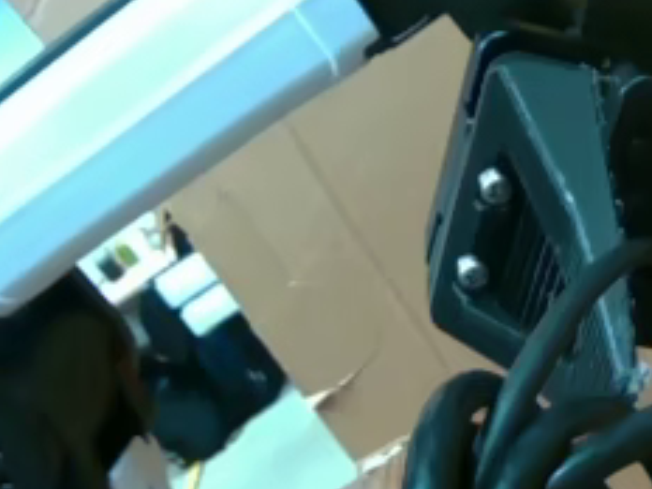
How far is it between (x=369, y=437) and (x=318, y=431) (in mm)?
2290

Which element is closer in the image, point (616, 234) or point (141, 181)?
point (616, 234)

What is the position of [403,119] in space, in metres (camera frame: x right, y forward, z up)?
(0.081, 0.925, 0.125)

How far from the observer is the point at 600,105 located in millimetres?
183

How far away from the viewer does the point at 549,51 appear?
8.16 inches

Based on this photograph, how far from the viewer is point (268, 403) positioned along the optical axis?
12.121 ft

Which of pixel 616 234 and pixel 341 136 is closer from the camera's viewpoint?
pixel 616 234

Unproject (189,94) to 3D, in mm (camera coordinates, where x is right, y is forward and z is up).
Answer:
(-41, 297, 47)

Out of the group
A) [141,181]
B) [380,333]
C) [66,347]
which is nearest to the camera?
[141,181]

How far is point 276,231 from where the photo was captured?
95.4 centimetres

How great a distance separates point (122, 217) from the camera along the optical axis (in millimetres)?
320

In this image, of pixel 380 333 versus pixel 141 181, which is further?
pixel 380 333

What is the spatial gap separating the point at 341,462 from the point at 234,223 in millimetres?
2120

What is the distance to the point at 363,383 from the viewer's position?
1.002 meters

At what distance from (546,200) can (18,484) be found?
0.251 m

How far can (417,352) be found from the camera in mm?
990

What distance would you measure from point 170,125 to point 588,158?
165mm

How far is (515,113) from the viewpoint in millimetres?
182

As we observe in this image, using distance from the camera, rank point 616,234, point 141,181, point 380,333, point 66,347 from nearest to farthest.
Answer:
point 616,234 < point 141,181 < point 66,347 < point 380,333

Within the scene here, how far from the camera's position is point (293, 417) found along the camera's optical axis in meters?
3.501

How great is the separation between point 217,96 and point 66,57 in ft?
0.164

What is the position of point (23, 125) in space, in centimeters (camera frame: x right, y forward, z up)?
(-9.4, 31.0, 3.8)

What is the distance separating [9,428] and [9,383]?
0.052ft
